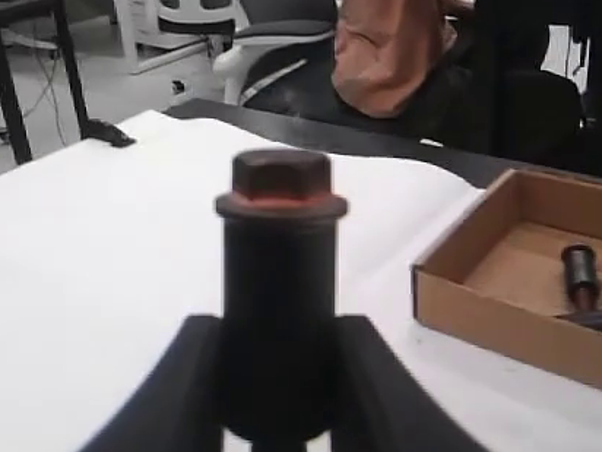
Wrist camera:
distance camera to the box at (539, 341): 39.1 cm.
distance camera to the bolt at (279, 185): 11.0 cm.
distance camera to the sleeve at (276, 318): 10.7 cm.
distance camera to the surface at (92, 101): 317.9 cm.
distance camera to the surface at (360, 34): 153.5 cm.
